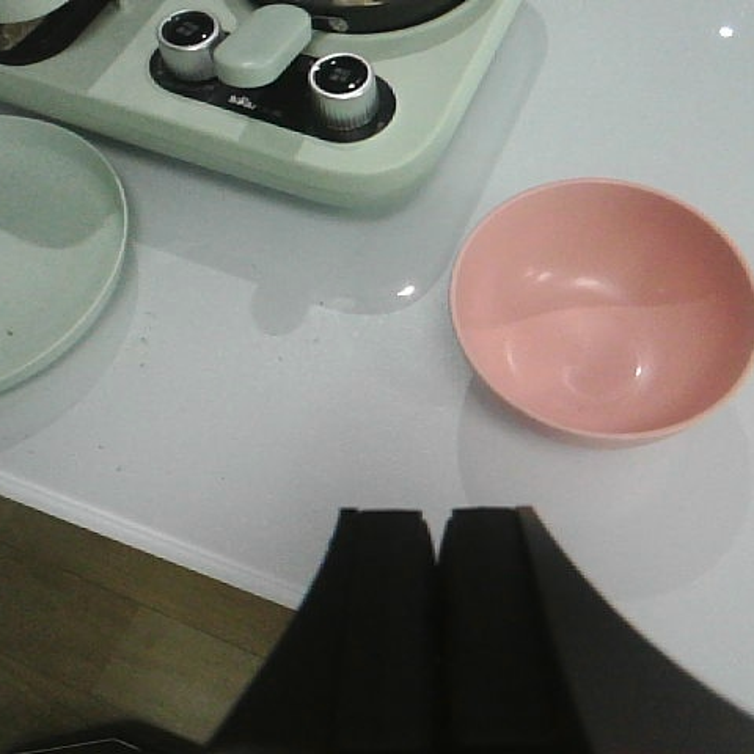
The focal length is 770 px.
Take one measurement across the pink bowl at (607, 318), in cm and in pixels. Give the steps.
Real size ≈ 13.1 cm
Edge pixels: (466, 240), (742, 378)
Apparent size = sqrt((742 - 466)^2 + (378 - 240)^2) = 309 px
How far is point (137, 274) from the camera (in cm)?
41.9
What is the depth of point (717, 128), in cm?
46.8
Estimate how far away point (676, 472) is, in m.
0.363
